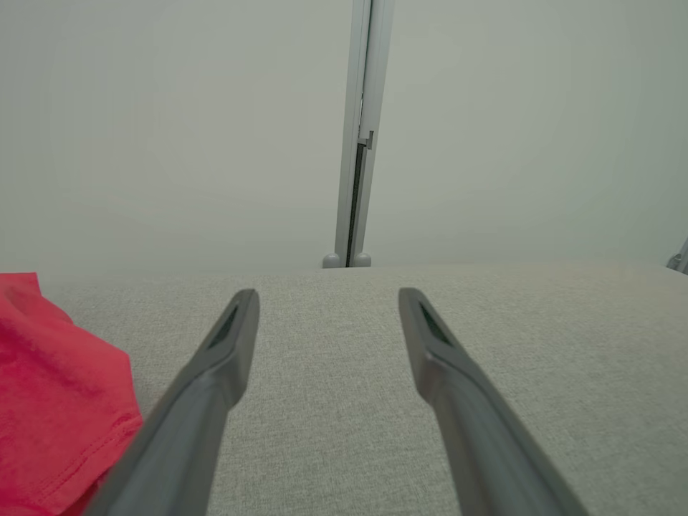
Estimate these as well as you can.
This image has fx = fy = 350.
how much behind point (270, 51) is point (615, 236)

13.1in.

how much behind point (105, 413) is point (388, 159)

22.0in.

10in — is point (198, 107) closer than that to the camera?

No.

What distance is point (126, 55) from the camera at?

21.7in.

